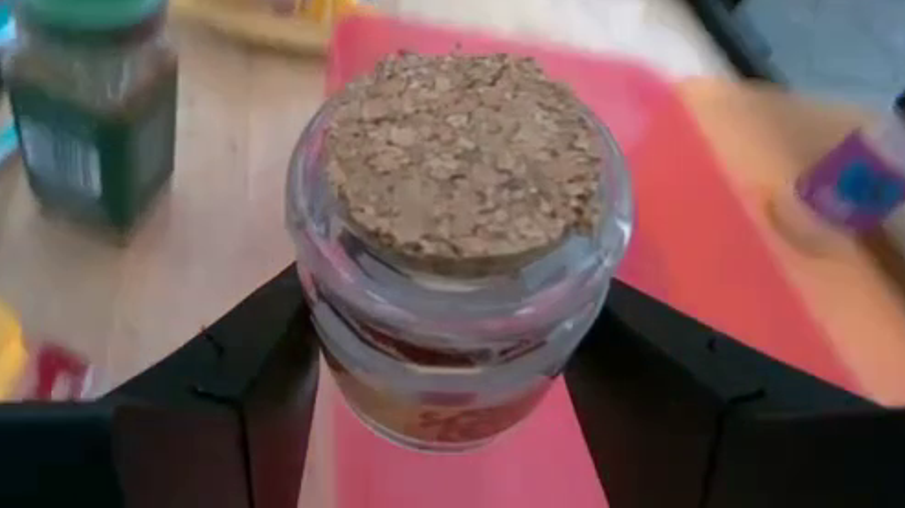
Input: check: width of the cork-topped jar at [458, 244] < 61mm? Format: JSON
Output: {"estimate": true}
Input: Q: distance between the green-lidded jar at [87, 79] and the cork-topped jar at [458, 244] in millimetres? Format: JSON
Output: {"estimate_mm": 159}
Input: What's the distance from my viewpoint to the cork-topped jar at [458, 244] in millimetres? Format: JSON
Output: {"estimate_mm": 60}
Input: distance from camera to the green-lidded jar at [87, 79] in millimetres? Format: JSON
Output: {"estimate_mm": 181}
